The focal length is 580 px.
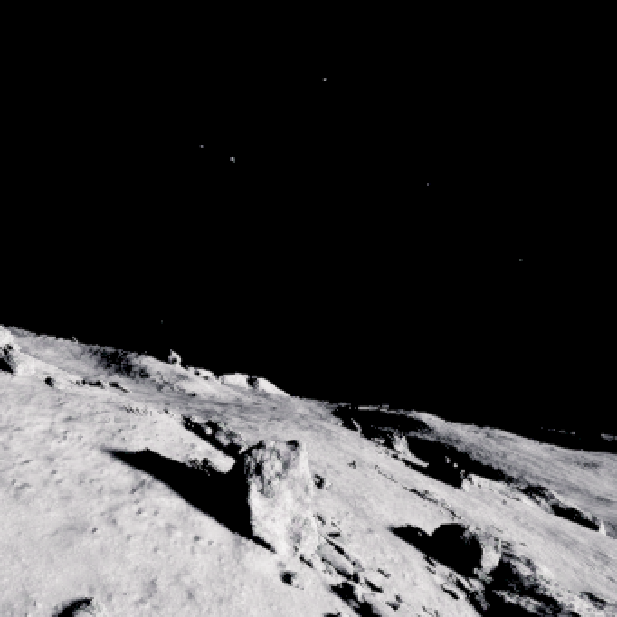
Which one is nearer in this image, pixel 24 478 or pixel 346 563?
pixel 24 478

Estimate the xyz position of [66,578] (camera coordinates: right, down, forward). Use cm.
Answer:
(-459, 511, 987)

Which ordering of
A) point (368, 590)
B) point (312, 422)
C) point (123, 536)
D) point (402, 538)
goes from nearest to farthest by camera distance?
point (123, 536), point (368, 590), point (402, 538), point (312, 422)

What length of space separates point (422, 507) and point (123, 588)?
3092cm

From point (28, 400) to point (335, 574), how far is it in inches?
450

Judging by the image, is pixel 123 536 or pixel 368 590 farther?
pixel 368 590

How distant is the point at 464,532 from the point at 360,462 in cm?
1954

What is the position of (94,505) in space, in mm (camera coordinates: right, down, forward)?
(-5234, 4860, 13131)

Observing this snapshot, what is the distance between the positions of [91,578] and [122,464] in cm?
633

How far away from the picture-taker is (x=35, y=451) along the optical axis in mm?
14732

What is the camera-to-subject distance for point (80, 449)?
52.8 ft

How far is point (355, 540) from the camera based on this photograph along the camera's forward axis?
21.8m

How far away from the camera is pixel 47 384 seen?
20.6m

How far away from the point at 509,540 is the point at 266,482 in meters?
30.2

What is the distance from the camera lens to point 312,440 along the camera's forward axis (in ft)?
155

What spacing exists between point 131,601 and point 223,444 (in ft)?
43.9

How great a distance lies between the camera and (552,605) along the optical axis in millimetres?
23302

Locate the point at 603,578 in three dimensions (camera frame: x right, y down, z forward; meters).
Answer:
(20.74, 19.30, 40.08)

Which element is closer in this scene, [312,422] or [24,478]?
[24,478]

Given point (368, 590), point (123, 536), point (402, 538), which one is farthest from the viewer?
point (402, 538)

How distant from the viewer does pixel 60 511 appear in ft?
40.0

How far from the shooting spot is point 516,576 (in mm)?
26469

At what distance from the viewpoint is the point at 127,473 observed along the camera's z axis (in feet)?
52.0
